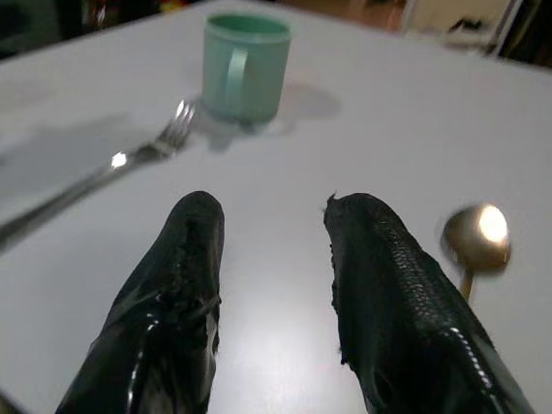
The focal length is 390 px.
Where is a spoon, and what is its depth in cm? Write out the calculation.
Location: (477, 235)
Opposite edges: (464, 207), (491, 275)
Size in pixels = sqrt((491 - 464)^2 + (275 - 207)^2) = 73 px
Actual size ≈ 5.1 cm
Depth = focal length * actual size / size in pixels = 390 * 5.1 / 73 = 27.2 cm
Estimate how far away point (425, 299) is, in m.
0.060
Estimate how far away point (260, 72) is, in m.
0.353
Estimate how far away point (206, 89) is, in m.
0.380
